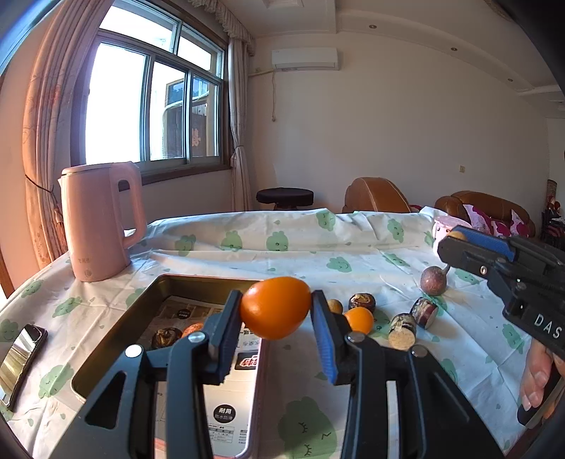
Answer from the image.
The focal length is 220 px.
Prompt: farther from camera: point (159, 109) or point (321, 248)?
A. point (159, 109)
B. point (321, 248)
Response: A.

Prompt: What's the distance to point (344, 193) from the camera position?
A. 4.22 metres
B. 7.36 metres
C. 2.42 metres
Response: C.

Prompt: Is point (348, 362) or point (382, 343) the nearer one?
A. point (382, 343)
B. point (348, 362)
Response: B.

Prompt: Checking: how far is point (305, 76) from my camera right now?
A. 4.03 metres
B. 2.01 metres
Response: B.

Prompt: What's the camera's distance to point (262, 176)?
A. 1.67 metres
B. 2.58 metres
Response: B.

